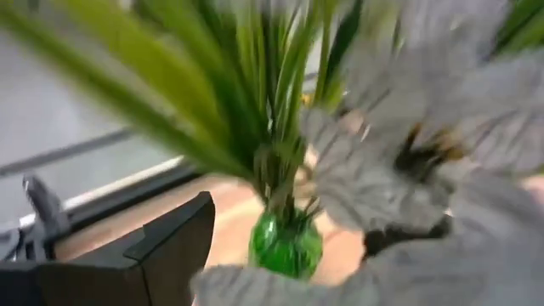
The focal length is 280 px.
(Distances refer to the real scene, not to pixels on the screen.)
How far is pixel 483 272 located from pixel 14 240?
1.066 feet

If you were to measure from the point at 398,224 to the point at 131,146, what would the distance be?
161.7 cm

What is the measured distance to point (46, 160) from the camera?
1378 millimetres

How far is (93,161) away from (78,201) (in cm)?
134.5

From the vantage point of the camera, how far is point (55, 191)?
1.267m

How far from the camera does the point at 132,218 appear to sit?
28.0 centimetres

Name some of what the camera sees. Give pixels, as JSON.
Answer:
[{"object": "whitish sprig", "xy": [425, 161]}]

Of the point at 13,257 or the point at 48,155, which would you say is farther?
the point at 48,155

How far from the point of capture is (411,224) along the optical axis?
0.086 m

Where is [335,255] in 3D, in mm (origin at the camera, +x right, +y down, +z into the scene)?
(60, 99, 273)

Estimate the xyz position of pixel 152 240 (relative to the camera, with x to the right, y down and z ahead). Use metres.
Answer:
(-0.030, 0.021, 0.067)

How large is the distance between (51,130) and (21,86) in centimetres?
53.1

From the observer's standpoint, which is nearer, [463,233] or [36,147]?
[463,233]

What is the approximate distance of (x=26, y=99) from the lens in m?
1.662

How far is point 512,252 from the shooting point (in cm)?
6.1

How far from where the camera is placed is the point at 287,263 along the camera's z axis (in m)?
0.215

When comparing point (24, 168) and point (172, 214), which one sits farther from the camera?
point (24, 168)

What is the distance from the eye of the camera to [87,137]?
4.924 ft
